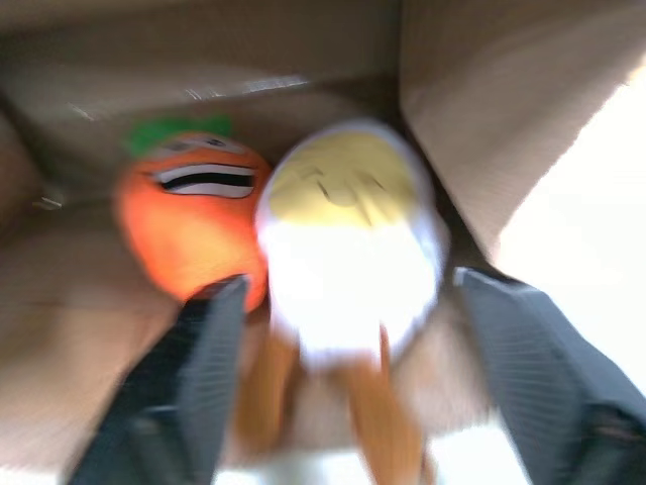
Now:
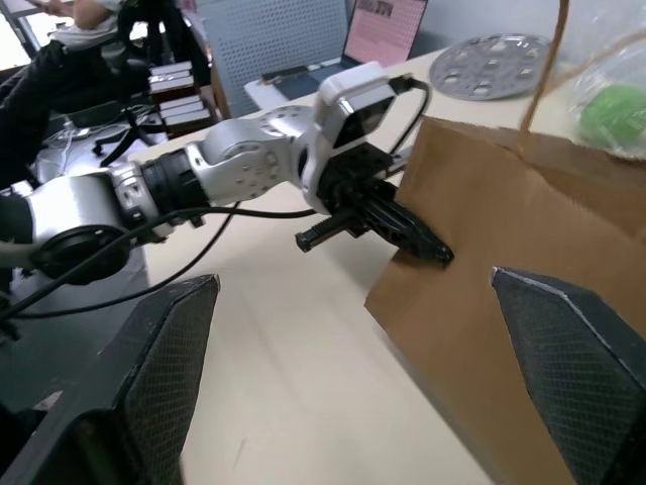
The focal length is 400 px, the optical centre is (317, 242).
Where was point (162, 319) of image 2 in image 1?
on the gripper
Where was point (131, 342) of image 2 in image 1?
on the gripper
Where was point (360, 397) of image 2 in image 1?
out of view
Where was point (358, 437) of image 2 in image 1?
out of view
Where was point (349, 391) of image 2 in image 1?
out of view
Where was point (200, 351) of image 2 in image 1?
on the gripper
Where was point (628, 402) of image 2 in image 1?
on the gripper
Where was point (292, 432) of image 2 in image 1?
out of view
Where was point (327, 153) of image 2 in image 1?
out of view
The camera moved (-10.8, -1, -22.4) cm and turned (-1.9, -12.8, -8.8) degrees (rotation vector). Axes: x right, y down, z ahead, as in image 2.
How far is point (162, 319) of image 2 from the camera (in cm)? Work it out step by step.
Match in image 1: it moves with the camera, so can't triangulate
Depth by eye ≈ 7.2 cm
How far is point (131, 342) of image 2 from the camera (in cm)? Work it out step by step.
Match in image 1: it moves with the camera, so can't triangulate
Depth by eye ≈ 6.7 cm
